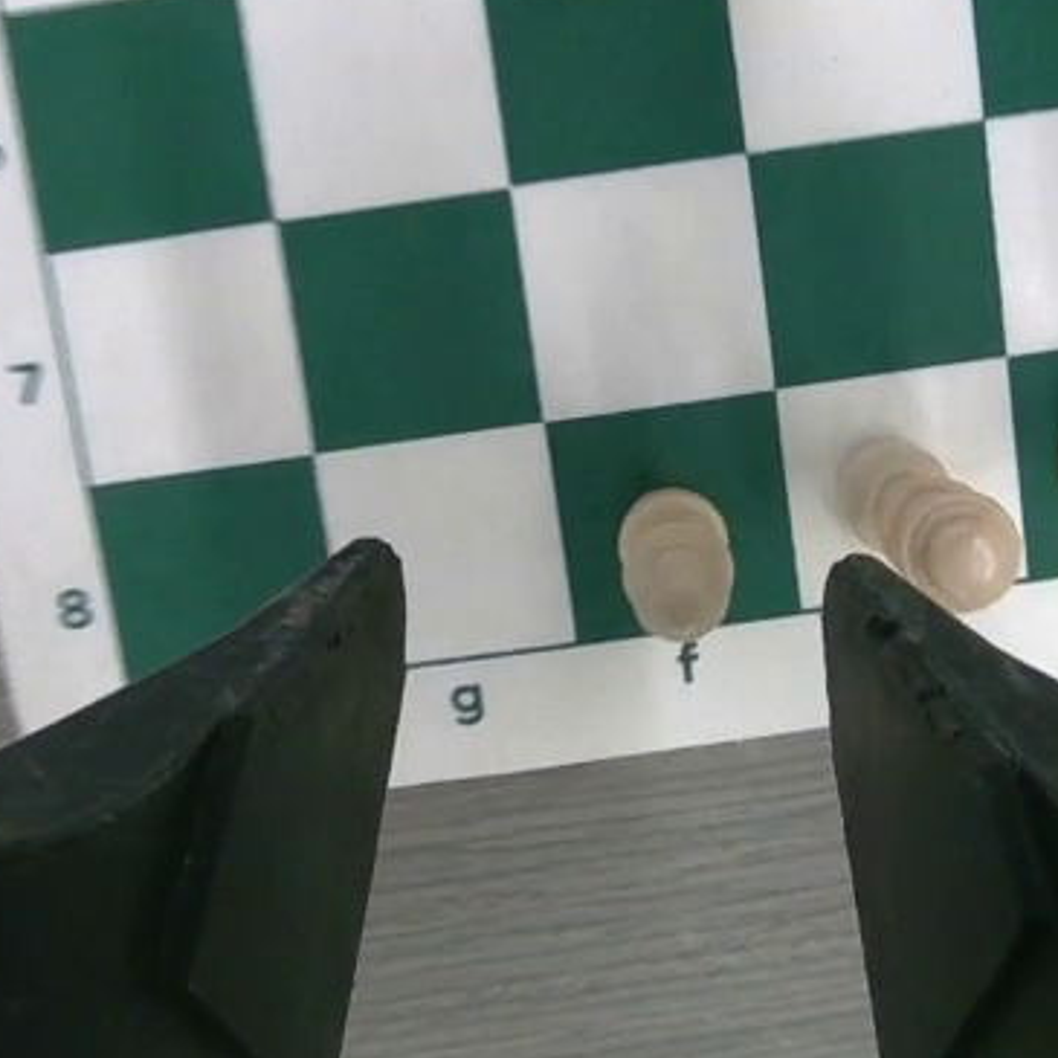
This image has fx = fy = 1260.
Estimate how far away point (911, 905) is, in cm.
9.9
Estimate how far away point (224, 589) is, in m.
0.203
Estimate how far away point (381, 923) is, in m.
0.212
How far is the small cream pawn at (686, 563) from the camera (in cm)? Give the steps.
True size ≈ 1.6 cm
Edge pixels: (624, 573), (730, 556)
Size in pixels = √((730 − 624)² + (573 − 556)²) = 107 px
Distance = focal length × true size / size in pixels = 1260 × 1.6 / 107 = 18.8 cm
